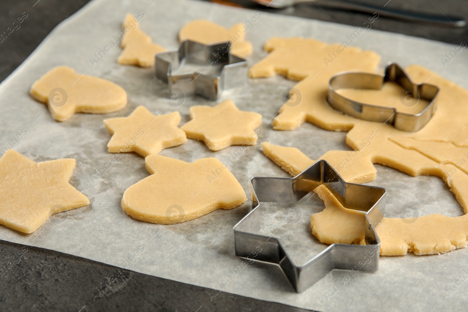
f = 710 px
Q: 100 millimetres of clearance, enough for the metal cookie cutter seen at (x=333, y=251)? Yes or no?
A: yes
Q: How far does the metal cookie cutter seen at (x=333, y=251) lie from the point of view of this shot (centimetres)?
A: Maybe 32.9 centimetres.
